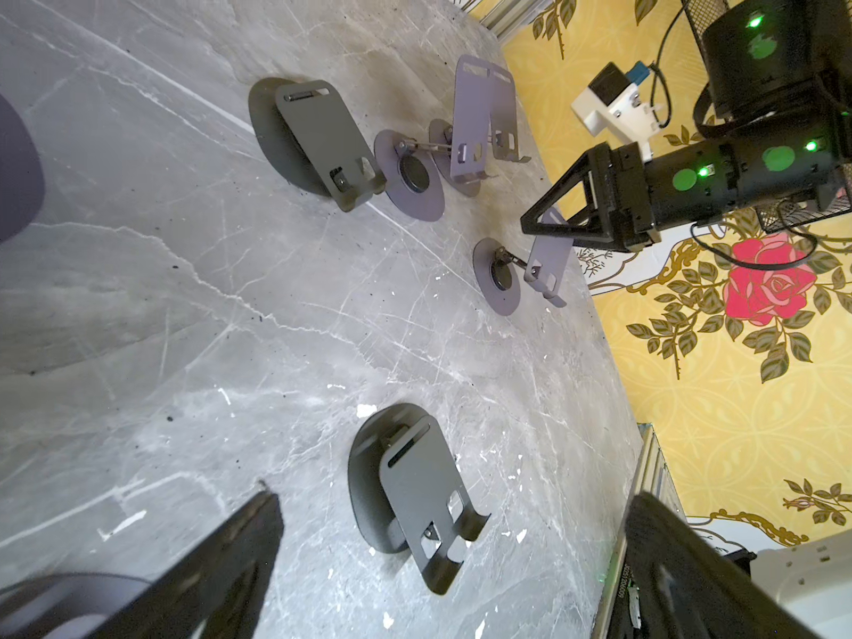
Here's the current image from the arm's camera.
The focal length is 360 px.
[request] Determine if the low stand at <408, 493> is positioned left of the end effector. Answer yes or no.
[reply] Yes.
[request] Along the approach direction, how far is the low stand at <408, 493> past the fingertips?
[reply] 8.4 cm.
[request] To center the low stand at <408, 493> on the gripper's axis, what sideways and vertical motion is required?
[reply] Left by 2.4 cm, then down by 10.3 cm.
